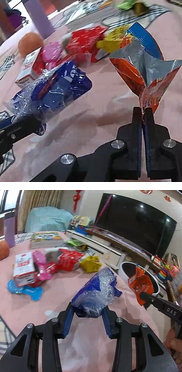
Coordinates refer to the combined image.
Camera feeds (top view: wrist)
Depth reading at the orange snack wrapper @ <147, 73>? In inches, please. -> 4.2 in
Which is farther away in this picture, point <44, 85> or point <132, 96>? -> point <132, 96>
Report the depth value at point <156, 68>. In inches, please. -> 4.2 in
